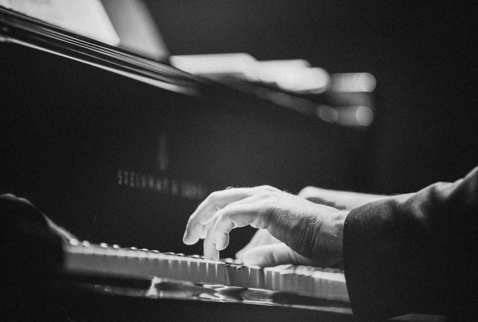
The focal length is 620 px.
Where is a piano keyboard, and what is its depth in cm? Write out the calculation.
Location: (202, 270)
Edge pixels: (66, 255), (345, 286)
Size in pixels = sqrt((345 - 66)^2 + (286 - 255)^2) = 281 px
Real size ≈ 33.0 cm
Distance from the camera = focal length * real size / size in pixels = 620 * 33.0 / 281 = 72.8 cm
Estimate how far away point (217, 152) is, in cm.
105.2
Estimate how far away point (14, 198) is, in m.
0.74
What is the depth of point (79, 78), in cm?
84.1
